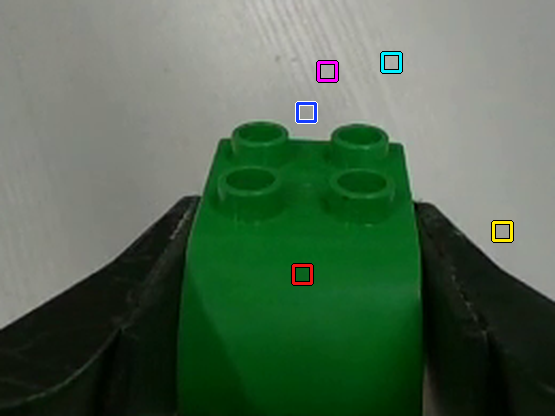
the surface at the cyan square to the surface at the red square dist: 12 in
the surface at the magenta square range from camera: 16 in
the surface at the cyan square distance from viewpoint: 16 in
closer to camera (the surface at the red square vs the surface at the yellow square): the surface at the red square
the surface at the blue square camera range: 16 in
